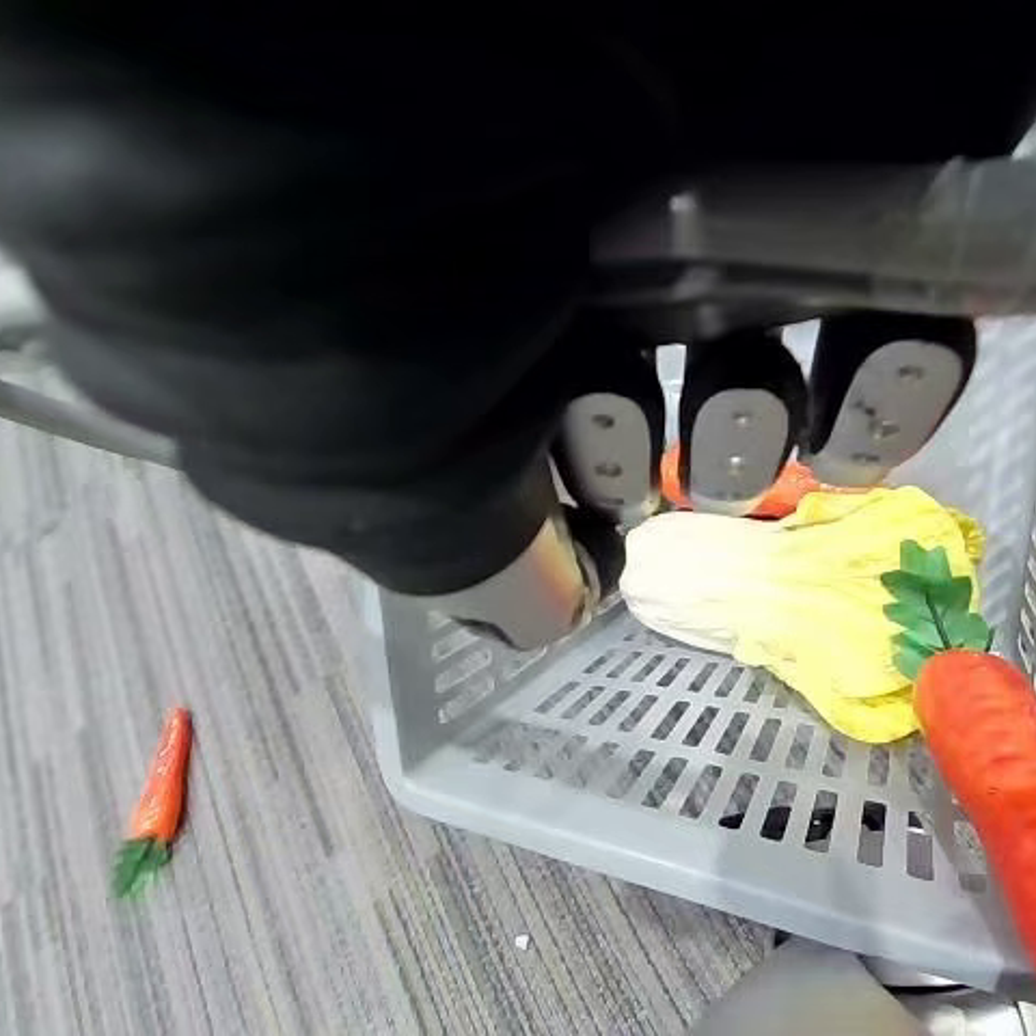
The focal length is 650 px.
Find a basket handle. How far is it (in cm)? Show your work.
Pixel: (970, 216)
Edges: (951, 161), (960, 314)
Apparent size = sqrt((960 - 951)^2 + (314 - 161)^2) = 153 px
Real size: about 1.3 cm
Depth = focal length * real size / apparent size = 650 * 1.3 / 153 = 5.5 cm
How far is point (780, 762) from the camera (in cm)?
26.4
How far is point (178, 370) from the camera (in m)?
0.051
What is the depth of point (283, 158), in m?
0.042
